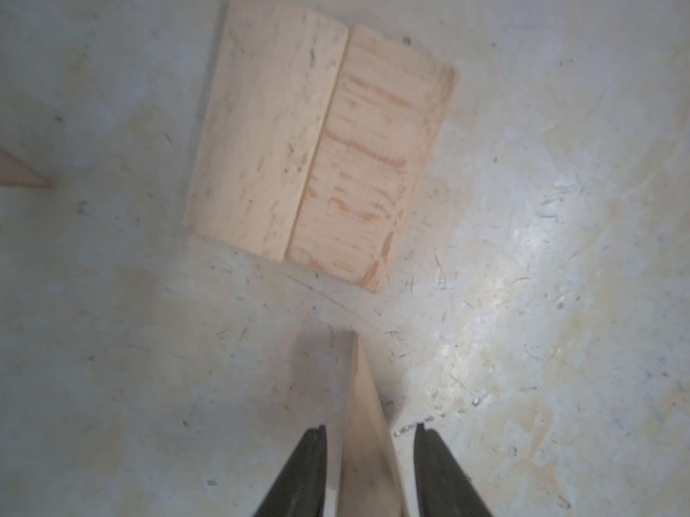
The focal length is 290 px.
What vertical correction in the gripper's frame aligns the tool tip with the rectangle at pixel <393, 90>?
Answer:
0.092 m up
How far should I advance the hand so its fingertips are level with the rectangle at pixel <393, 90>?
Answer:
0.021 m
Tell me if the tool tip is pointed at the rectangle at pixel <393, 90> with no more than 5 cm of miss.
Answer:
No
